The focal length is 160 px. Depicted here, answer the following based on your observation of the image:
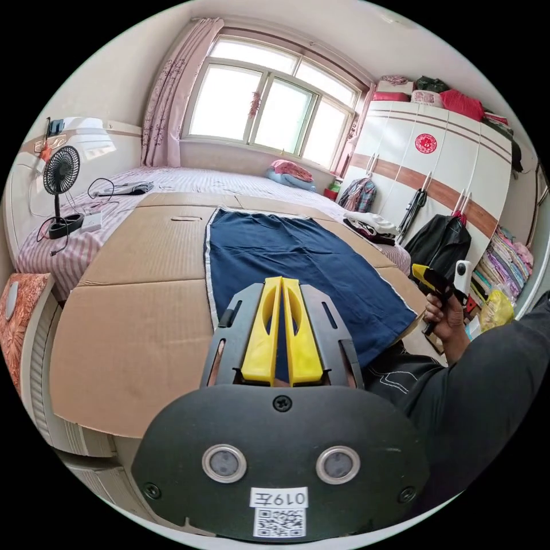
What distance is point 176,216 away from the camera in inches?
24.93

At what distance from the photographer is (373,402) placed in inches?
1.69

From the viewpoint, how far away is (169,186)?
112.2cm

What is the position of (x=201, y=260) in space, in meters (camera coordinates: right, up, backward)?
(-0.222, 0.055, -0.443)

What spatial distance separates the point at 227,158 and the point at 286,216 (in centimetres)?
260.2

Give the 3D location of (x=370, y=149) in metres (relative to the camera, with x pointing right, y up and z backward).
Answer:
(2.009, 2.788, -2.462)

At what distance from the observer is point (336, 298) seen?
0.465 m

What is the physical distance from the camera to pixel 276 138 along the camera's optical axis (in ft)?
9.077

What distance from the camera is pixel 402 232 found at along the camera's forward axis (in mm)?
2191

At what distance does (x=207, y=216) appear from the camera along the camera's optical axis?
706mm

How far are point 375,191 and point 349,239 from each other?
257.2cm

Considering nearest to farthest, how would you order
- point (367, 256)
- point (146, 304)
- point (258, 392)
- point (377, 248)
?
1. point (258, 392)
2. point (146, 304)
3. point (367, 256)
4. point (377, 248)

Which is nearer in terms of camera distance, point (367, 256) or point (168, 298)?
point (168, 298)

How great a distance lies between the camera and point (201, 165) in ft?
7.651

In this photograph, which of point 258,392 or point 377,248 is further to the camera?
point 377,248

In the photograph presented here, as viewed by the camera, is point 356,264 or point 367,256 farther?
point 367,256

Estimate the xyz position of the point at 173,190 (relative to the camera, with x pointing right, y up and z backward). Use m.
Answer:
(-0.862, 0.732, -1.052)

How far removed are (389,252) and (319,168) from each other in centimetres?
316.1

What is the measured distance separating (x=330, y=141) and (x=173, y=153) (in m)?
3.670

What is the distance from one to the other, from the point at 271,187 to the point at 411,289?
2.080 m

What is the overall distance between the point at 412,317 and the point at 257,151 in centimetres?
349.1

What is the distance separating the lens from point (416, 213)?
1973mm

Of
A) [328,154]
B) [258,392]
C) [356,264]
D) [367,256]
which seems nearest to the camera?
[258,392]
